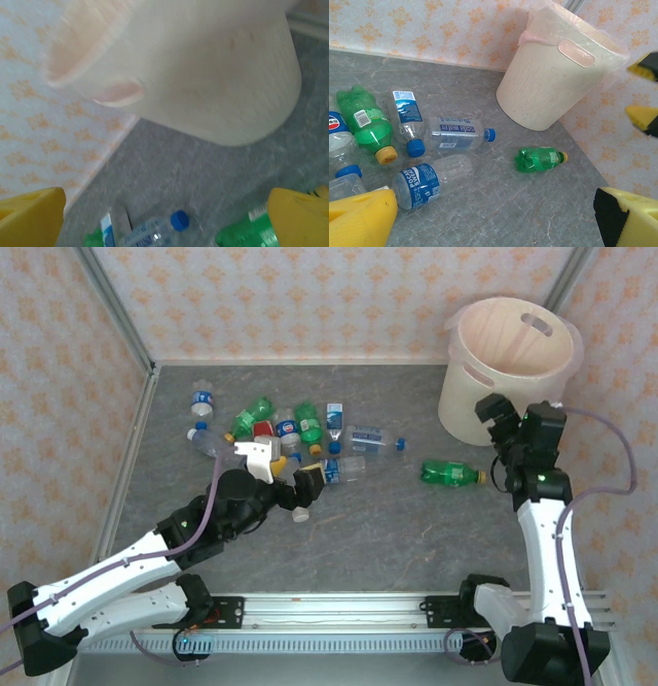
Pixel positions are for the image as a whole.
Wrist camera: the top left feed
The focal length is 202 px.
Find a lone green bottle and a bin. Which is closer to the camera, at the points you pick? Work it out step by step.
Lone green bottle: pixel (247, 234), depth ≈ 25.1 cm
Bin: pixel (205, 67), depth ≈ 16.7 cm
Depths: 16.7 < 25.1
Closer: bin
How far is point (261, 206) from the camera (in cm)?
26.3
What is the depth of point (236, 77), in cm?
19.3
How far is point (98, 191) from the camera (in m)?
0.624
